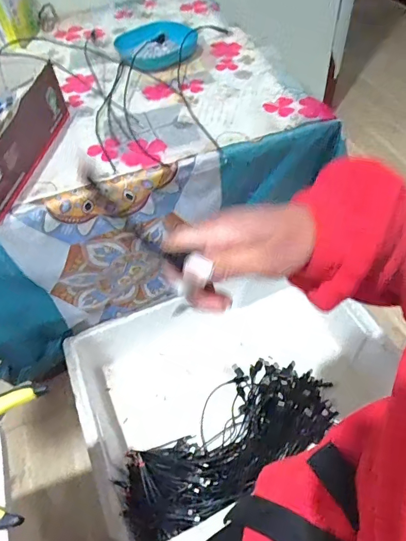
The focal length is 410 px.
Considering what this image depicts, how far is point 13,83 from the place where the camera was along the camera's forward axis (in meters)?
0.588

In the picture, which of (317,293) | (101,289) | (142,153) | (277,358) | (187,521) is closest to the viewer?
(317,293)

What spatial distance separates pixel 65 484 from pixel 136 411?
7.49 inches

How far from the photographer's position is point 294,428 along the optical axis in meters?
0.800

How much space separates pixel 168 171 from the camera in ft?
1.857

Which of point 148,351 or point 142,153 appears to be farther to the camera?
point 148,351

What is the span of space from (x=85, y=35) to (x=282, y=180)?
50.8 centimetres

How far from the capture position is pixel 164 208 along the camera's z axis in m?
0.615

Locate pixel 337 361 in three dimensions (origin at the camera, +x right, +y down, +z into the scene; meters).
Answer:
(0.293, 0.200, 0.888)

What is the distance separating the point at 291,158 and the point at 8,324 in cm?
54.8

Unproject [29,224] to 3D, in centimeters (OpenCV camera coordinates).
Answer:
(-22.8, -6.1, 53.5)

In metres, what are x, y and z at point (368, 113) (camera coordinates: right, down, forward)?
(0.548, -0.519, 1.345)

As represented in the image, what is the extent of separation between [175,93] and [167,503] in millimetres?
658

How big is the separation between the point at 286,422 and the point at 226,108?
0.597 metres

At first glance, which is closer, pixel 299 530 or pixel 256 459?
pixel 299 530

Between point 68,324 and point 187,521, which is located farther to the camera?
point 68,324

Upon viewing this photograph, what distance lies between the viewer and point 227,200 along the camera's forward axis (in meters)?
0.635

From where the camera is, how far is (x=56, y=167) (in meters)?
0.568

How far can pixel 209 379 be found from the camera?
90.6 cm

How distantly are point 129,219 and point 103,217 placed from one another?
0.125 ft

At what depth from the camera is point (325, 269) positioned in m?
0.308

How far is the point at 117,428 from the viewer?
0.858m

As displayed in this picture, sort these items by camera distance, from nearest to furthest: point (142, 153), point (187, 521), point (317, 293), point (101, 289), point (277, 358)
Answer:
point (317, 293)
point (142, 153)
point (187, 521)
point (101, 289)
point (277, 358)
